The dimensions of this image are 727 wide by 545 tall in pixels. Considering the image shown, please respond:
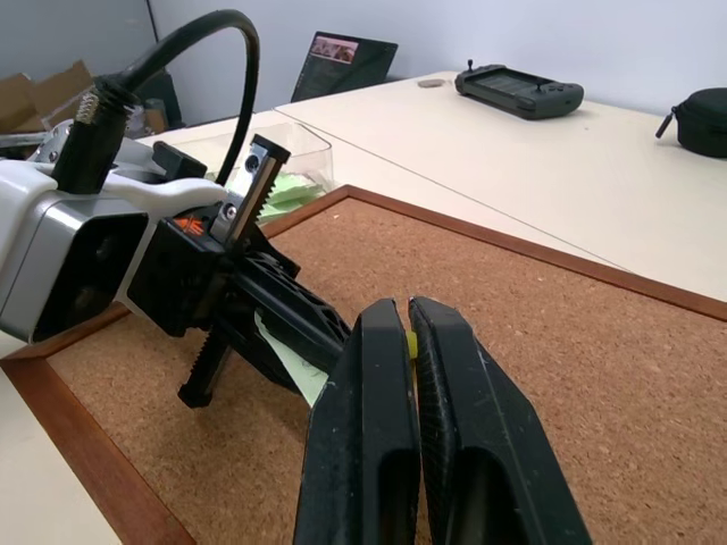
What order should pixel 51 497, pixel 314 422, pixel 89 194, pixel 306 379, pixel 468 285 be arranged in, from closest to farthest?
pixel 314 422, pixel 89 194, pixel 306 379, pixel 51 497, pixel 468 285

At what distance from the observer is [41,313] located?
0.424 ft

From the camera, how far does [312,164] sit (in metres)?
0.41

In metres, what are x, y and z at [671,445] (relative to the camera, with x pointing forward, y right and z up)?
(0.188, 0.134, -0.075)

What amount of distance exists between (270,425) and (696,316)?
0.24m

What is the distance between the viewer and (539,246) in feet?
1.04

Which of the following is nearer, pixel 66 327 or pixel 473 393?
pixel 473 393

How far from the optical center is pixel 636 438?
7.52 inches

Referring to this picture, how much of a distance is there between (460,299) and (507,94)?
0.45 metres

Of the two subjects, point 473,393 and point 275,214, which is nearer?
point 473,393

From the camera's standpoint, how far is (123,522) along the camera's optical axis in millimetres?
169

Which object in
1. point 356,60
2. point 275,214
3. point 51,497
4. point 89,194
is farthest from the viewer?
point 356,60

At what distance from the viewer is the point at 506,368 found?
228mm

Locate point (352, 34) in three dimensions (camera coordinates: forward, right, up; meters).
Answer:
(1.032, -0.011, 0.552)

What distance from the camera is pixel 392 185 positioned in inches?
17.25

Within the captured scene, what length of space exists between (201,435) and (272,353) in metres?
0.07

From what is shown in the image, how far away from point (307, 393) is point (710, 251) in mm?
322

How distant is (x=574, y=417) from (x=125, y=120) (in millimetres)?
215

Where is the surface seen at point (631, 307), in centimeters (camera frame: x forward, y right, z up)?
(26.3, 16.3, -2.1)

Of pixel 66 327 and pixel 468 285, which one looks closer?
pixel 66 327

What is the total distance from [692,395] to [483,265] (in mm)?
137

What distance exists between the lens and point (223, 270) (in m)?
0.17

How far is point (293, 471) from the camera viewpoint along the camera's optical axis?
186mm
